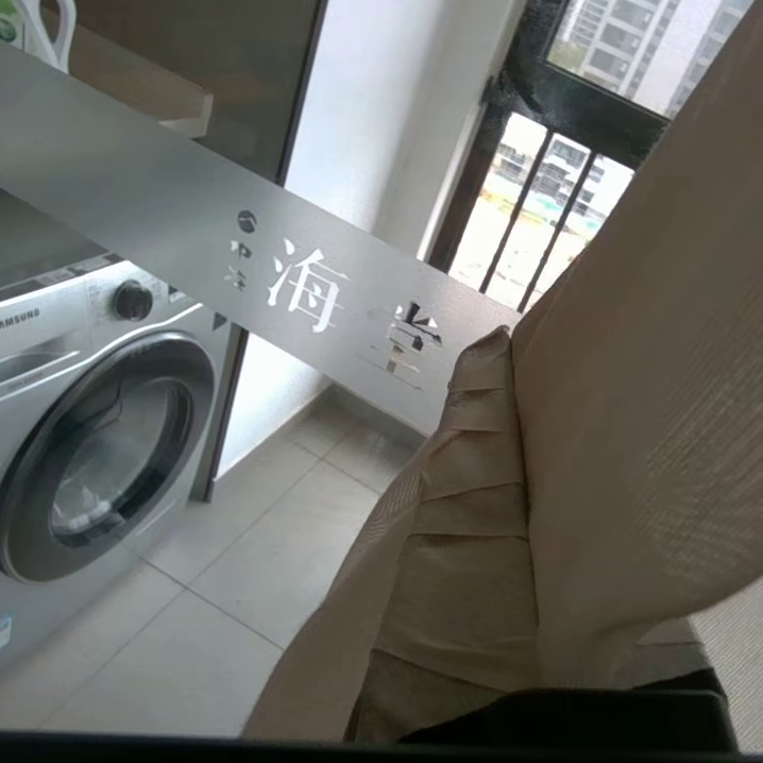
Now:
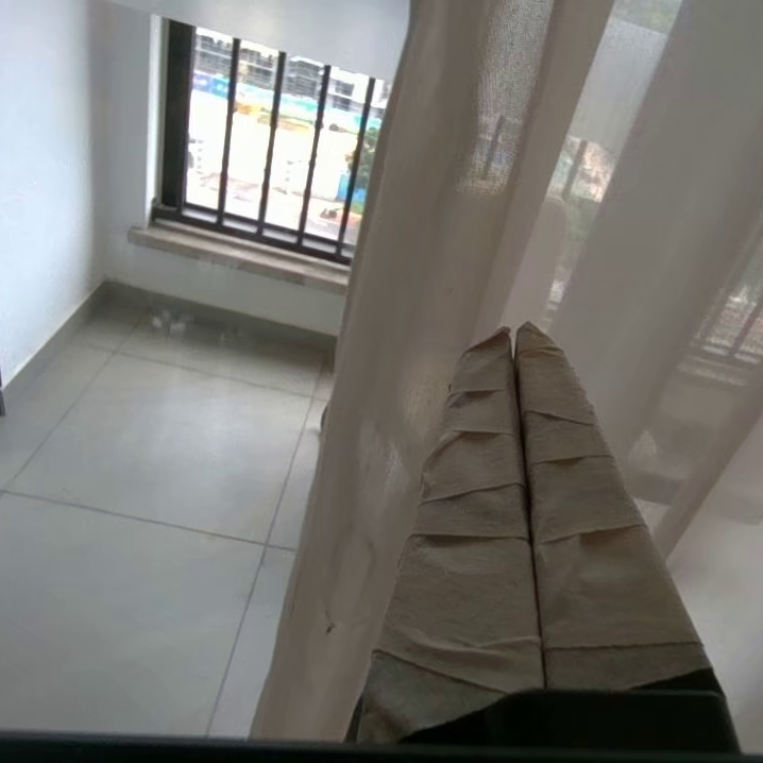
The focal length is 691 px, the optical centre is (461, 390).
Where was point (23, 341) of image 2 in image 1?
[247, 437]
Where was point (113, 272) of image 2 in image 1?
[341, 378]
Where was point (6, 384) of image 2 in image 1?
[221, 475]
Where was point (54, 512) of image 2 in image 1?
[221, 626]
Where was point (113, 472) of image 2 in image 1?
[285, 595]
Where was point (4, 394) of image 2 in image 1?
[216, 485]
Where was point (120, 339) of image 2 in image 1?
[329, 448]
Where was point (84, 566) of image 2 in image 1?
[230, 699]
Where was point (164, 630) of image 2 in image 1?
out of view
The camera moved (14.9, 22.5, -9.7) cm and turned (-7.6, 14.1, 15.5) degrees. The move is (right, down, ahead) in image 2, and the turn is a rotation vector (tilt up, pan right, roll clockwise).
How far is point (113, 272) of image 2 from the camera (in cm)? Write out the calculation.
Same point in image 1: (341, 378)
Lens distortion: small
Without the rotation = (341, 378) rotated by (7.6, -14.1, -15.5) degrees = (142, 342)
Parallax in y = 342 - 272 = 70 px
Pixels from centre = 342 - 390 = -48 px
Depth = (focal length × move down - pixels from centre × move ahead) / parallax = (691 × 22.5 - (-48) × (-9.7)) / 70 = (15547.5 - 465.6) / 70 = 15081.9 / 70 = 215.5 cm
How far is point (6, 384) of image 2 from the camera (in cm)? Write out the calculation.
Same point in image 1: (221, 475)
Lens distortion: small
Without the rotation = (221, 475) rotated by (7.6, -14.1, -15.5) degrees = (39, 480)
Parallax in y = 480 - 384 = 96 px
Pixels from centre = 480 - 390 = 90 px
Depth = (focal length × move down - pixels from centre × move ahead) / parallax = (691 × 22.5 - 90 × (-9.7)) / 96 = (15547.5 - (-873)) / 96 = 16420.5 / 96 = 171.0 cm
